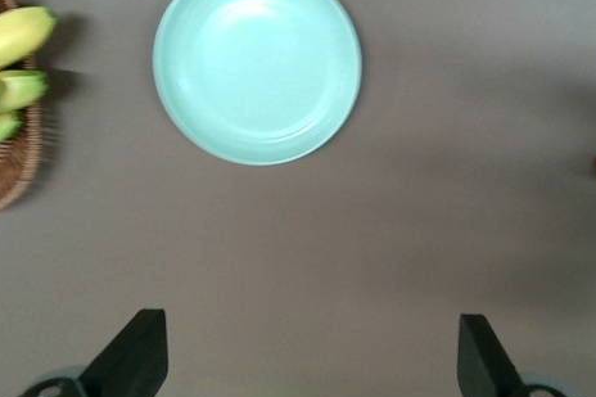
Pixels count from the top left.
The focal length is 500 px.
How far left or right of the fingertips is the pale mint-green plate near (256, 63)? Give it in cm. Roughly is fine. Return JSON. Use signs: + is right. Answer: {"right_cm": -8}
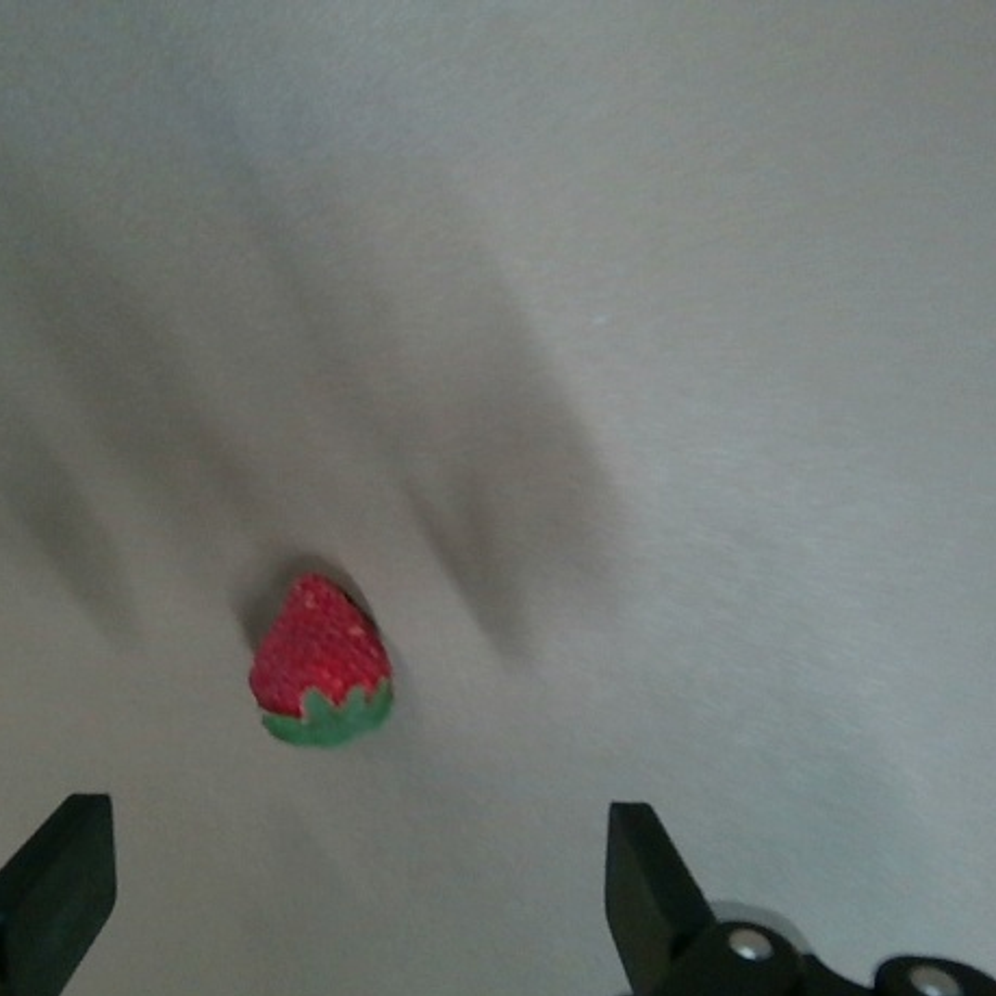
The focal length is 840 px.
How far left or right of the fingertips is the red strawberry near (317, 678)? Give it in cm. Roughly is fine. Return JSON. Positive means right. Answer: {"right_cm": -1}
